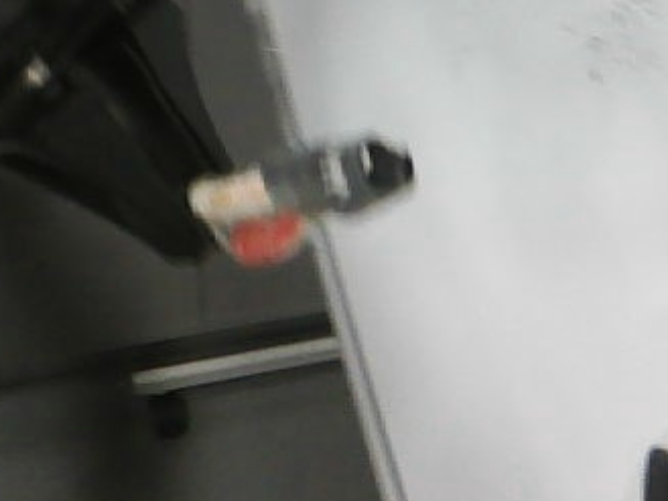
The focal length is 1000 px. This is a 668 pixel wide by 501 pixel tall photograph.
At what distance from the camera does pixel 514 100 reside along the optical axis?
0.554 metres

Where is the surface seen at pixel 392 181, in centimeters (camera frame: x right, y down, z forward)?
(1.5, -1.7, 24.8)

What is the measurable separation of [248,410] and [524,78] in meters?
0.906

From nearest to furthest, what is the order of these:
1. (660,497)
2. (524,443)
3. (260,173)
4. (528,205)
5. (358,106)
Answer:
(660,497) → (260,173) → (524,443) → (528,205) → (358,106)

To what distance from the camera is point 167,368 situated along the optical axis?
4.441ft

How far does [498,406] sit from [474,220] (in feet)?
0.359

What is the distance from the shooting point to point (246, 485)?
4.260ft

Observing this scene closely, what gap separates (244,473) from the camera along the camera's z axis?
1309mm

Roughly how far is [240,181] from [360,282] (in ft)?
1.227

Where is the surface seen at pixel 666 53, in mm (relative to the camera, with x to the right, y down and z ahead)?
(158, -93, 472)

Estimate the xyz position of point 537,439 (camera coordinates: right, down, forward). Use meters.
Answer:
(0.101, 0.094, 0.492)

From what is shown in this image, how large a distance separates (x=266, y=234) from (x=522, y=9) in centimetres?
33.6

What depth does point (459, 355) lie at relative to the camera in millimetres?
551

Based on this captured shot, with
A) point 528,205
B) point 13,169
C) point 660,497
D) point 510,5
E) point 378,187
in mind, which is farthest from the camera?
point 510,5

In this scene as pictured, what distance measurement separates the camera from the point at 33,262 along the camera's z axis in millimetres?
1160

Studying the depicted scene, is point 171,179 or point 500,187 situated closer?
point 171,179

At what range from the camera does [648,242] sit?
0.460 m

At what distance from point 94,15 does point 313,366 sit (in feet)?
3.787

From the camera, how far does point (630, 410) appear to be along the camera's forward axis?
44.9cm

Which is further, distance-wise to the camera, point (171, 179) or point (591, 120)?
point (591, 120)

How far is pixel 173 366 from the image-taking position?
135.7cm

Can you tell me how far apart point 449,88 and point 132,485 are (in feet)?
2.843

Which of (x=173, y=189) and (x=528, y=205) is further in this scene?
(x=528, y=205)
